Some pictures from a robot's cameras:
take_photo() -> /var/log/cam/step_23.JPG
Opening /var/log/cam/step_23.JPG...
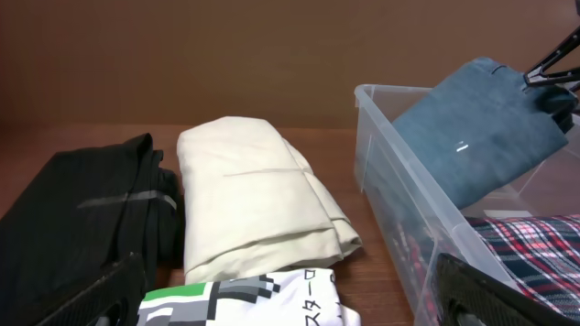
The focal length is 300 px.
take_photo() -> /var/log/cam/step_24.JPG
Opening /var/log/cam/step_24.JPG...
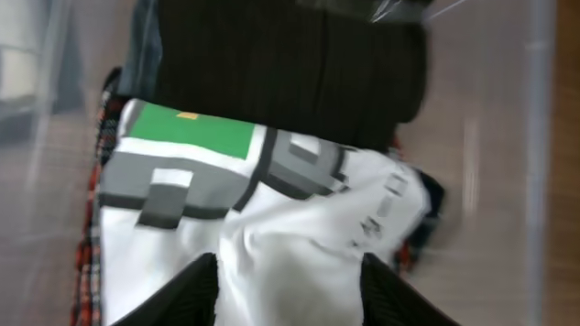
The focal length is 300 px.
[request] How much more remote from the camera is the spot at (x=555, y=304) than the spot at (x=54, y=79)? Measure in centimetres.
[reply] 12.3 cm
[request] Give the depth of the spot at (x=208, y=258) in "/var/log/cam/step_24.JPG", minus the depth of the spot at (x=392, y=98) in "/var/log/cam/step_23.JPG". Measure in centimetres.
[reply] -34.7 cm
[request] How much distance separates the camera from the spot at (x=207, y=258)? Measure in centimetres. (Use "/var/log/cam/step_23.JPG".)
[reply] 27.4 cm
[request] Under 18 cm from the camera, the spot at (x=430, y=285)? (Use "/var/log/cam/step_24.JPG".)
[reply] no
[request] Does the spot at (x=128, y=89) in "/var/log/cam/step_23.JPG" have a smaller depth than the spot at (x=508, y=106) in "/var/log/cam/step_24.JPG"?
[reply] no
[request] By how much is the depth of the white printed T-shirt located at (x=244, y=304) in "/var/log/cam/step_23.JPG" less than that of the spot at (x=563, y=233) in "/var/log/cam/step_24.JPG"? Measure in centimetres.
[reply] 12.4 cm
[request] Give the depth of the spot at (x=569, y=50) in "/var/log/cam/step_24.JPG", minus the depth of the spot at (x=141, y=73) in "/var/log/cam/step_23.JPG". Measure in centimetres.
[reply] -17.0 cm
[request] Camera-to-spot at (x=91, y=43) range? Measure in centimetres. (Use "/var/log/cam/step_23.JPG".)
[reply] 51.9 cm
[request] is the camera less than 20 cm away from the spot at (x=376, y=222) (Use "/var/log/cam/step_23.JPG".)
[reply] no
